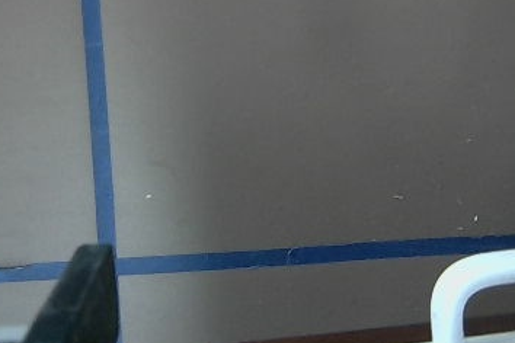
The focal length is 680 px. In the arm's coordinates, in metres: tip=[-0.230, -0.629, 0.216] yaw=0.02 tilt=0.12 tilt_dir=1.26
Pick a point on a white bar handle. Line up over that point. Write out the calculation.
White bar handle: at (496, 268)
Where the gripper would land: (286, 121)
Error right in the picture ≈ 0.064 m
Error up in the picture ≈ -0.030 m
Picture right, in the arm's axes = (cos(yaw), sin(yaw)) = (cos(0.02), sin(0.02)) = (1.000, 0.020)
Picture up, in the arm's axes = (-sin(yaw), cos(yaw)) = (-0.020, 1.000)
Move = error right · picture right + error up · picture up = 0.064 · (1.000, 0.020) + (-0.030) · (-0.020, 1.000) = (0.065, -0.029) m
Target = tip + move = (-0.230, -0.629) + (0.065, -0.029) = (-0.165, -0.658) m
Distance to move = √(0.065² + (-0.029)²) = 0.071 m
Lined up before moving (within 0.02 m)? 0.071 ≥ 0.02, so no
